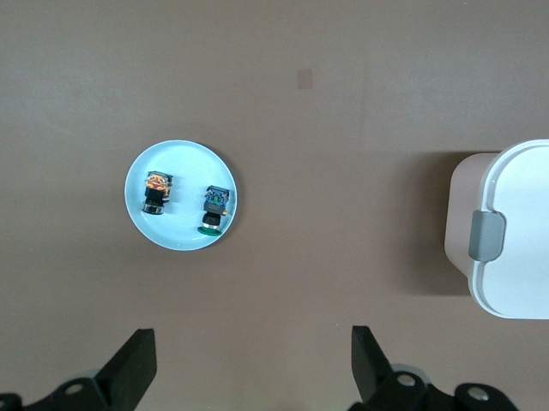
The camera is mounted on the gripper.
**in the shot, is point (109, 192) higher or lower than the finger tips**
Higher

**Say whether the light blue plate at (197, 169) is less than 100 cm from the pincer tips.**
Yes

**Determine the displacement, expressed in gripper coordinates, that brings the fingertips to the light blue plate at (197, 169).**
Left by 12.2 cm, up by 9.4 cm and forward by 39.7 cm

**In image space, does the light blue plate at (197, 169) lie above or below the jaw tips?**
Above

